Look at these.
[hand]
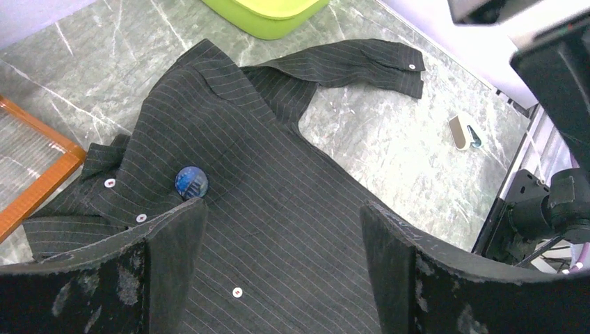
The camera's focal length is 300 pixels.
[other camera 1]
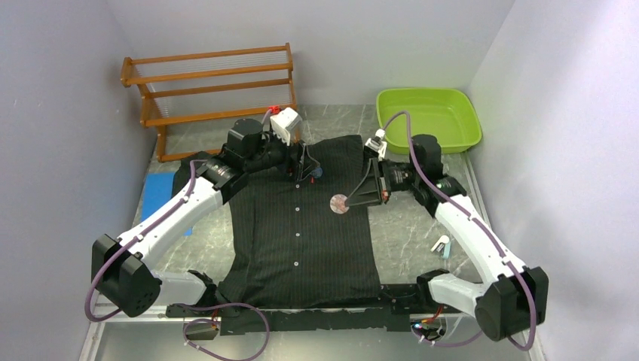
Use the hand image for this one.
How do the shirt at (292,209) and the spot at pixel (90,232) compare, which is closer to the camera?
the spot at pixel (90,232)
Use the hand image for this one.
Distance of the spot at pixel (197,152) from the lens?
0.393 m
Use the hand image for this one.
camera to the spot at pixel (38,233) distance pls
0.316 m
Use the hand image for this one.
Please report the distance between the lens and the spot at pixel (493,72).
0.606 m
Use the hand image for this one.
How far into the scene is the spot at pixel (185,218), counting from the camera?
0.121 m
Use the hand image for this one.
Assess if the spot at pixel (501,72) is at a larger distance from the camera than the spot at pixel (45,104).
yes
